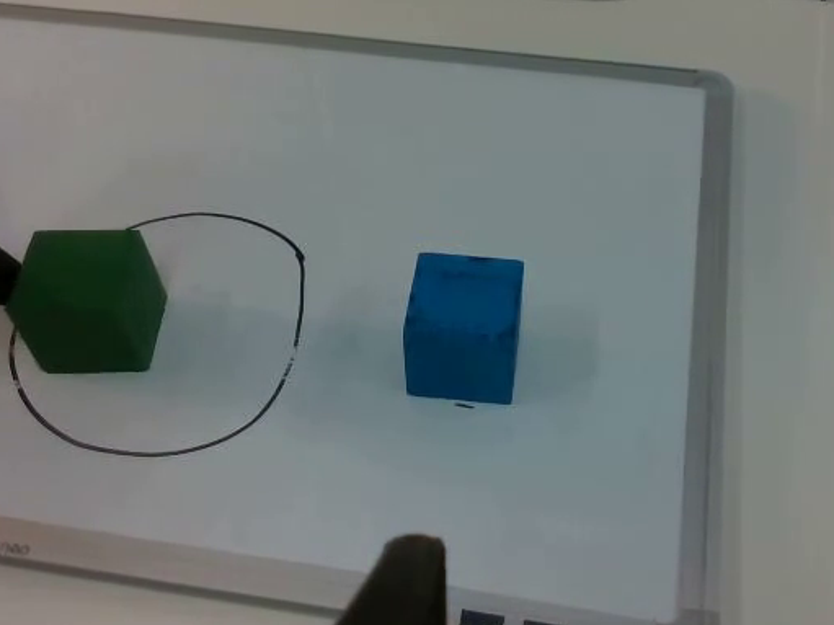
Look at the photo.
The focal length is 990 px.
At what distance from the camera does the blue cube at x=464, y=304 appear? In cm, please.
That's 44 centimetres.
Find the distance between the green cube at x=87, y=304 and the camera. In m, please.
Looks like 0.44 metres.
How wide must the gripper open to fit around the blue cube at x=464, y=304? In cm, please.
Looks like 5 centimetres.
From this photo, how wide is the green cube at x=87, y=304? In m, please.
Close to 0.07 metres.
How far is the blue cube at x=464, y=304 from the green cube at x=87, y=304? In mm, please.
Estimated: 166 millimetres.
